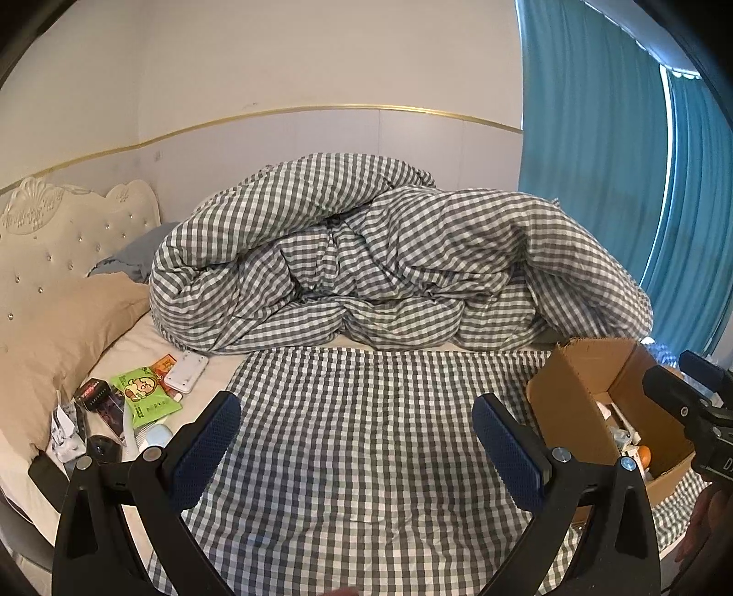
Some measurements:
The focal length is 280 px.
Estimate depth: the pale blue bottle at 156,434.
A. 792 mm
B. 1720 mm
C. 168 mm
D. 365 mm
D
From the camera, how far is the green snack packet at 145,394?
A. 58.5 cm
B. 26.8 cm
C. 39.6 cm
C
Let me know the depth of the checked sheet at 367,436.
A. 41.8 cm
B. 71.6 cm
A
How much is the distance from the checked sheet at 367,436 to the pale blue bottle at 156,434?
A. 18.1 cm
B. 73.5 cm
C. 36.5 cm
C
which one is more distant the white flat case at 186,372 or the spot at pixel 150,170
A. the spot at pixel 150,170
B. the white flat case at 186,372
A
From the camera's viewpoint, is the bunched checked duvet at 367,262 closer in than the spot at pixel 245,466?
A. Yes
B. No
B
